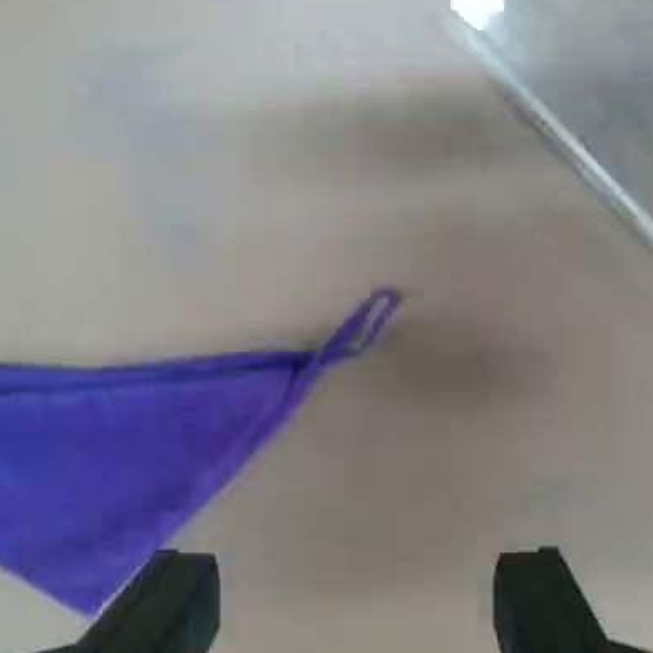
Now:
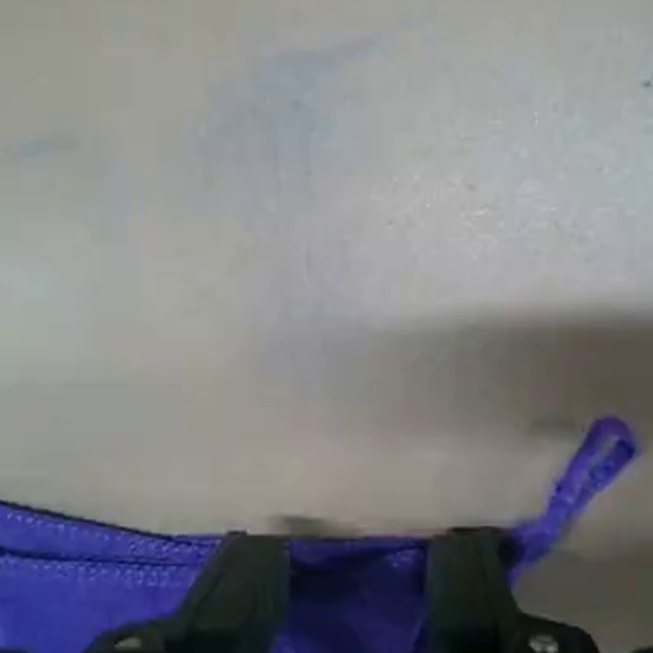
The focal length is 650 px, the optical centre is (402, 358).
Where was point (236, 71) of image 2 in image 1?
[95, 58]
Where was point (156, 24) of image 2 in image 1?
[23, 16]
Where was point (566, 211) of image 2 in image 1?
[324, 160]
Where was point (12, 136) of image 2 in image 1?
out of view
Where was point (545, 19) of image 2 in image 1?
[302, 40]
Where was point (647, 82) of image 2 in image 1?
[364, 85]
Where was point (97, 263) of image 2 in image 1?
[8, 193]
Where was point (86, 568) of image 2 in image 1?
[42, 395]
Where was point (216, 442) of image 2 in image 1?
[121, 307]
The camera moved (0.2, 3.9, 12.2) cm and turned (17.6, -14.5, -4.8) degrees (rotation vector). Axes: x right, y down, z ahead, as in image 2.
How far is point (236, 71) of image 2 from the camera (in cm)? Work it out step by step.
Same point in image 1: (95, 58)
Lens distortion: small
Corrected for the turn = (95, 58) rotated by (-17.6, 14.5, 4.8) degrees = (310, 275)
Shift in y = 275 - 71 = 204 px
Pixels from centre = 275 - 358 = -83 px
Depth = (focal length * move down - pixels from centre * move ahead) / shift = (650 * 3.9 - (-83) * 12.2) / 204 = (2535 - (-1012.6)) / 204 = 3547.6 / 204 = 17.4 cm
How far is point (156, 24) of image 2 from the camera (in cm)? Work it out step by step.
Same point in image 1: (23, 16)
Lens distortion: small
Corrected for the turn = (23, 16) rotated by (-17.6, 14.5, 4.8) degrees = (261, 243)
Shift in y = 243 - 24 = 219 px
Pixels from centre = 243 - 358 = -115 px
Depth = (focal length * move down - pixels from centre * move ahead) / shift = (650 * 3.9 - (-115) * 12.2) / 219 = (2535 - (-1403)) / 219 = 3938 / 219 = 18.0 cm
